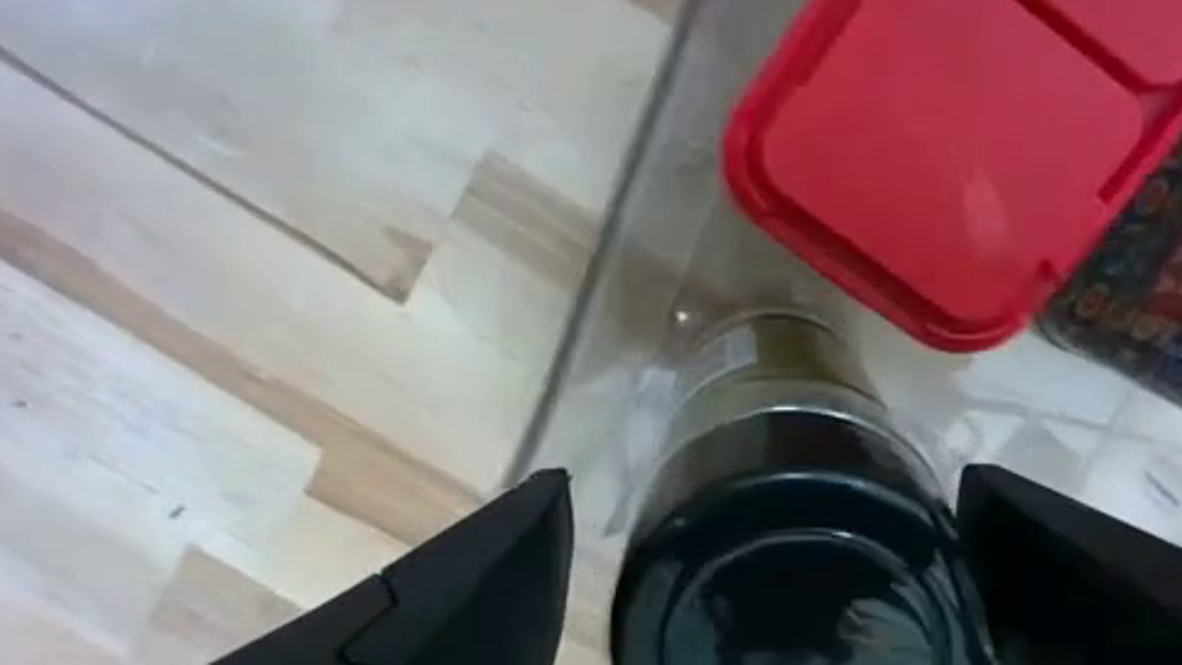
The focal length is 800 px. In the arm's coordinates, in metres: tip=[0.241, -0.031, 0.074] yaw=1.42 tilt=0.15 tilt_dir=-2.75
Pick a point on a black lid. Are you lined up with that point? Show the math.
Black lid: at (803, 639)
Going straight down, the gripper lands at: (785, 514)
Gap right in the picture ≈ 0.001 m
Gap up in the picture ≈ -0.003 m
Picture right, in the arm's axes = (cos(yaw), sin(yaw)) = (cos(1.42), sin(1.42)) = (0.150, 0.989)
Picture up, in the arm's axes = (-sin(yaw), cos(yaw)) = (-0.989, 0.150)
Move = gap right × picture right + gap up × picture up = 0.001 × (0.150, 0.989) + (-0.003) × (-0.989, 0.150) = (0.003, 0.001) m
New position = tip + move = (0.241, -0.031) + (0.003, 0.001) = (0.244, -0.030) m
Length of the move = √(0.003² + 0.001²) = 0.003 m
Lined up (within 0.02 m)? 0.003 < 0.02, so yes
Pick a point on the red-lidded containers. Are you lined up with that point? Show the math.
Red-lidded containers: at (1006, 109)
Going straight down, the gripper lands at: (785, 514)
Gap right in the picture ≈ 0.025 m
Gap up in the picture ≈ 0.052 m
Picture right, in the arm's axes = (cos(yaw), sin(yaw)) = (cos(1.42), sin(1.42)) = (0.150, 0.989)
Picture up, in the arm's axes = (-sin(yaw), cos(yaw)) = (-0.989, 0.150)
Move = gap right × picture right + gap up × picture up = 0.025 × (0.150, 0.989) + 0.052 × (-0.989, 0.150) = (-0.048, 0.033) m
New position = tip + move = (0.241, -0.031) + (-0.048, 0.033) = (0.193, 0.002) m
Length of the move = √((-0.048)² + 0.033²) = 0.058 m
Lined up (within 0.02 m)? 0.058 ≥ 0.02, so no
